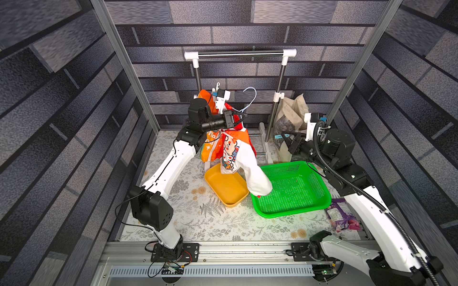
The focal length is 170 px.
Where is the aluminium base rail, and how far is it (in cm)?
(272, 263), 74.7 cm
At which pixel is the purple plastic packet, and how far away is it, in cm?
(336, 214), 81.8 cm
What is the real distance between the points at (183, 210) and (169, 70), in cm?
74.7
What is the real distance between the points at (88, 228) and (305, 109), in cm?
115.8
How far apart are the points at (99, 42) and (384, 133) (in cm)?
128.7
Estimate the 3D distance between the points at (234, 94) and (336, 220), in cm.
85.5
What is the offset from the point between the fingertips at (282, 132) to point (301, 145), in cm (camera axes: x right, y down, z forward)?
3.5, 4.7, -8.6
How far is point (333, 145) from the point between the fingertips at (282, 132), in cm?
21.0
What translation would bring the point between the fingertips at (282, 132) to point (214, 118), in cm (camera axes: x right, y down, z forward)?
-25.2, -4.8, -1.8
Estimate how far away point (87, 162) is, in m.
0.663
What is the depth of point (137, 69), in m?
0.930
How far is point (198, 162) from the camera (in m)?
1.050
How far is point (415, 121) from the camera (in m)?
0.631
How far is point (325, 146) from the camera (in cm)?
47.6
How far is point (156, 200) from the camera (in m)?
0.433
